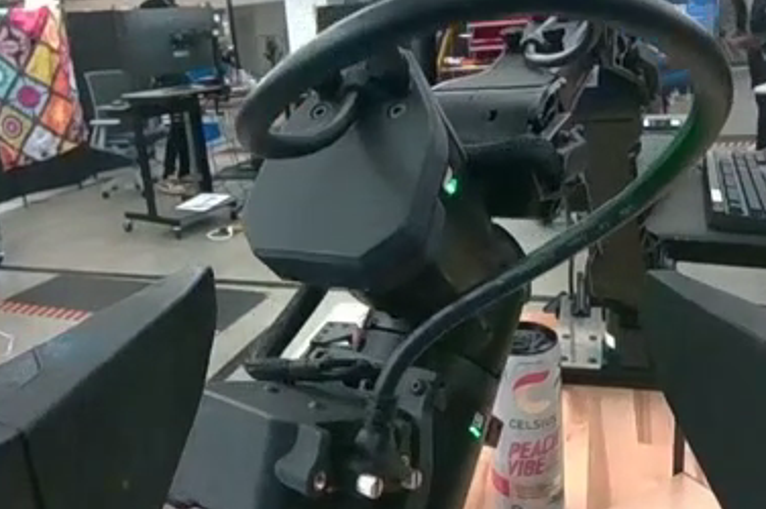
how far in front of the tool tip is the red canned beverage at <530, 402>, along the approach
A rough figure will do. The red canned beverage at <530, 402>: 30cm.
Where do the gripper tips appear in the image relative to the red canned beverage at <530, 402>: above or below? In the image, the gripper tips are above the red canned beverage at <530, 402>.
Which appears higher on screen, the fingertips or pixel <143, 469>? The fingertips are higher in the 2D image.
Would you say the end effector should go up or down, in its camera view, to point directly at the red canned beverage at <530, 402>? Looks like down.
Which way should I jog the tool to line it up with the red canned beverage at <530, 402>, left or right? My answer: right.
